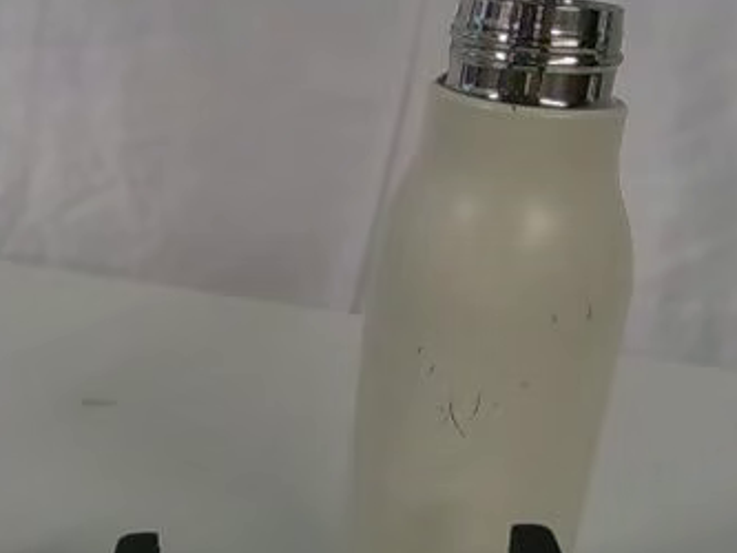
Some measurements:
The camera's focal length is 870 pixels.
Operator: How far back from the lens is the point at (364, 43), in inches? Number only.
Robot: 23.1
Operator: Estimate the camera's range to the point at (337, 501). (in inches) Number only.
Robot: 15.5
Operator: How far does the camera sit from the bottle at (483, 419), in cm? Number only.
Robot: 21.4
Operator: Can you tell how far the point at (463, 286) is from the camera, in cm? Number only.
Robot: 20.8
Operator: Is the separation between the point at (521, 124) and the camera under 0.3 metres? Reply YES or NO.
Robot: YES
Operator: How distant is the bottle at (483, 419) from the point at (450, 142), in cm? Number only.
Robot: 6.7
